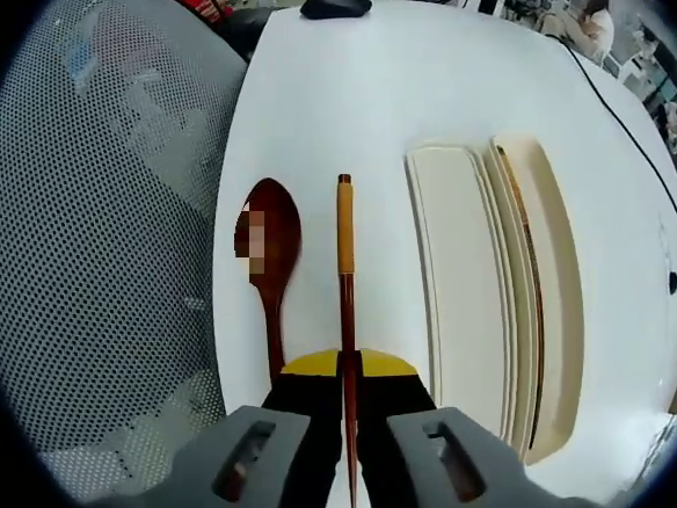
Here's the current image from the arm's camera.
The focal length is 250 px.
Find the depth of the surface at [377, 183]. 15.2 cm
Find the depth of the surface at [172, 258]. 14.6 cm
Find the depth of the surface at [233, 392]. 13.0 cm
